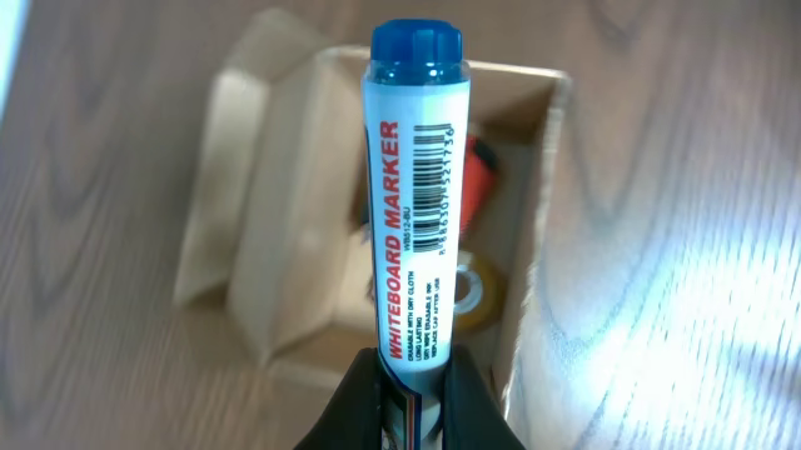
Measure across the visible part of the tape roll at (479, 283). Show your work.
True span ≈ 5.4 cm
Opposite edges: (477, 330), (481, 259)
Span in pixels = √((481 - 477)² + (330 - 259)²) = 71 px
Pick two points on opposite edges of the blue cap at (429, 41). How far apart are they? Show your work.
True span ≈ 1.3 cm
Opposite edges: (372, 41), (461, 41)
Span in pixels = 461 - 372 = 89 px
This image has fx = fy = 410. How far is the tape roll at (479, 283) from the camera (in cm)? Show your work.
Distance from the camera = focal length · true span / span in pixels = 410 · 5.4 / 71 = 31.2 cm
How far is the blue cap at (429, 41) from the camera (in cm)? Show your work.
Distance from the camera = focal length · true span / span in pixels = 410 · 1.3 / 89 = 6.0 cm
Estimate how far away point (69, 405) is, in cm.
37.2
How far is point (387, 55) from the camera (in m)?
0.059
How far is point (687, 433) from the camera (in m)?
0.283
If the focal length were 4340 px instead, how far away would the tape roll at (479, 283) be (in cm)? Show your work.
Distance from the camera = focal length · true span / span in pixels = 4340 · 5.4 / 71 = 330.1 cm
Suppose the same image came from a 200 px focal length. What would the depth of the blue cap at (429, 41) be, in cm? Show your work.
Distance from the camera = focal length · true span / span in pixels = 200 · 1.3 / 89 = 2.9 cm
